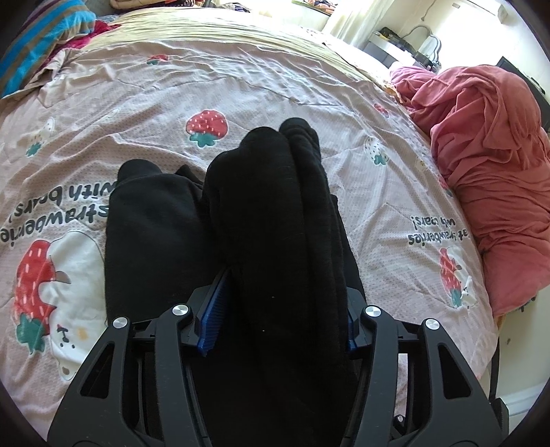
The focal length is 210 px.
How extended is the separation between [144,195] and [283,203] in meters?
0.106

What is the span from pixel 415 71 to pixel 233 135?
103.7cm

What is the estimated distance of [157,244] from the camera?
12.2cm

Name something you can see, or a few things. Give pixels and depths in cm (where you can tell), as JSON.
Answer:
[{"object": "pink blanket", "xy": [488, 165]}, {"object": "black garment", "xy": [268, 213], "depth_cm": 10.1}]

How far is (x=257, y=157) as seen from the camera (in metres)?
0.108

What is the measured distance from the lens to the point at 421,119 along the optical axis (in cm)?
56.9

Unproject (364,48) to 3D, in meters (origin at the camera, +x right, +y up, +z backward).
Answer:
(1.231, 2.327, -1.985)

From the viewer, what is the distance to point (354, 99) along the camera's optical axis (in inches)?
16.92

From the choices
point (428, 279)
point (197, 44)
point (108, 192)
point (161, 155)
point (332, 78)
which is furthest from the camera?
point (332, 78)

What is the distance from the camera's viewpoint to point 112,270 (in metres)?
0.110

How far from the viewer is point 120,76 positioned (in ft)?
0.800

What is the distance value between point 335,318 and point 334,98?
46.9 cm

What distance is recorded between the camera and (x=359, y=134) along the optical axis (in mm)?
362

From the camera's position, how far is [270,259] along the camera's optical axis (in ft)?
0.318

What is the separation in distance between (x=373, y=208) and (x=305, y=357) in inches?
9.60

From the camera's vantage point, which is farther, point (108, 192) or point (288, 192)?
point (108, 192)

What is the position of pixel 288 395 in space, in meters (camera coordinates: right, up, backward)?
(0.007, -0.085, -0.075)

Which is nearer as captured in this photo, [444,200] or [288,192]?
[288,192]
